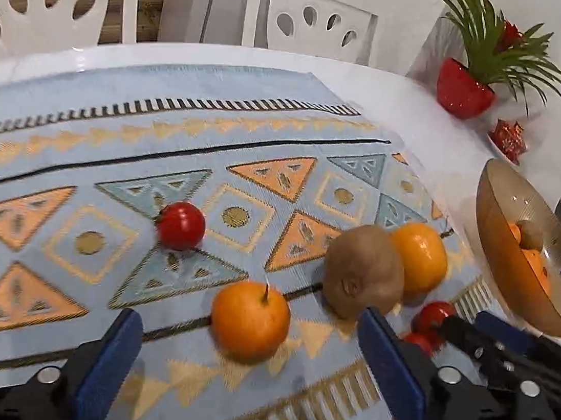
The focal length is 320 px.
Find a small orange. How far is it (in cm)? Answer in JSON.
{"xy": [249, 312], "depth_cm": 14.9}
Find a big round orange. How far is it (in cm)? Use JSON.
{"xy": [423, 253], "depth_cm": 19.8}
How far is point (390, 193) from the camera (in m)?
0.288
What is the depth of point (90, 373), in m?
0.074
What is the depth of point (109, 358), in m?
0.084
